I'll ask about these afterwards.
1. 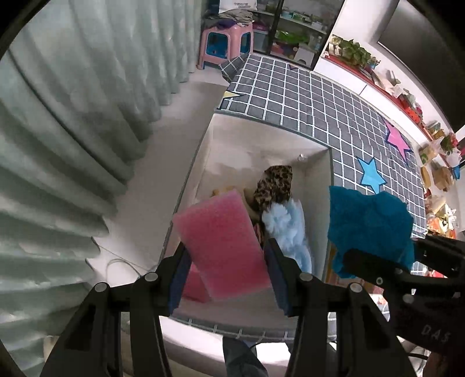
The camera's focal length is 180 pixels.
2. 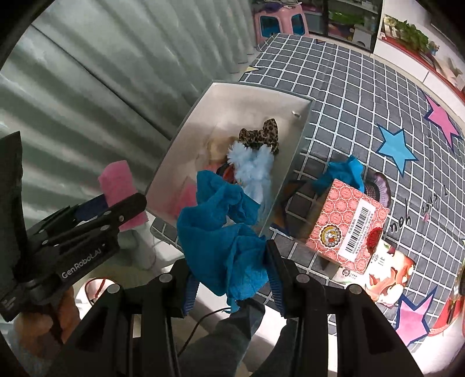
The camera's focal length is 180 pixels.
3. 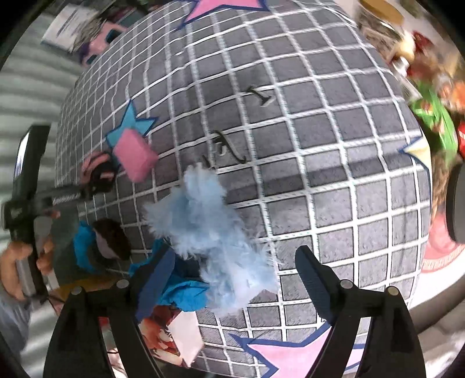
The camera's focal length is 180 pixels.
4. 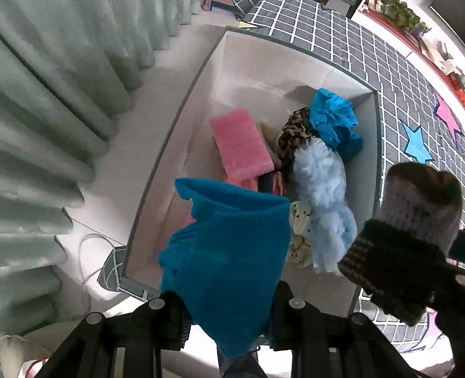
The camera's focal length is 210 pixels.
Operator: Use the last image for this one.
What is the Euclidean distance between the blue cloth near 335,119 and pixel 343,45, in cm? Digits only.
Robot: 31.3
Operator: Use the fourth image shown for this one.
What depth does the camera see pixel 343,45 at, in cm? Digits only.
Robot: 34.5
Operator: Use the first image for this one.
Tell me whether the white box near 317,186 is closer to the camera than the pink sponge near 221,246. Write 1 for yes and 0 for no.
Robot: 0
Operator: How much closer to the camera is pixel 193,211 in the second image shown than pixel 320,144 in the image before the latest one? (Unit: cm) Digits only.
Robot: 3.9
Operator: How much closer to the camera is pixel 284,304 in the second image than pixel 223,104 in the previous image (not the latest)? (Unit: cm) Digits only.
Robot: 10.4
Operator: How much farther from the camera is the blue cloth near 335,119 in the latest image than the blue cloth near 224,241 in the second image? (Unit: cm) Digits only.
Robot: 10.4
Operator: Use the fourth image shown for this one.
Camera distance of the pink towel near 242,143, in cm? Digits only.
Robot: 19.8
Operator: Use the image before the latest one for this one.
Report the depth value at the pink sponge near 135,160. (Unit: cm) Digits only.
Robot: 19.4
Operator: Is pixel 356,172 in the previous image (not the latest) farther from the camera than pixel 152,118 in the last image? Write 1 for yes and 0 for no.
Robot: 0
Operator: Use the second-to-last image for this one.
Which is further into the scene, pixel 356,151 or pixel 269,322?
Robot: pixel 269,322
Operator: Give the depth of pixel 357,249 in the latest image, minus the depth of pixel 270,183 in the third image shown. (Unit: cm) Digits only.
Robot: -9.4
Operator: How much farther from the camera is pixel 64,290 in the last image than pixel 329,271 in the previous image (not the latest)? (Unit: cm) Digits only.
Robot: 57.1
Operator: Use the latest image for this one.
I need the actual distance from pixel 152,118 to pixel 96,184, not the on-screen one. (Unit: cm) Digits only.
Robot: 37.1
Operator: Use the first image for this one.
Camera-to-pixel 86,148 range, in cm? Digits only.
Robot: 48.4
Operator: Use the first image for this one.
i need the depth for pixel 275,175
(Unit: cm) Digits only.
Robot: 29.2
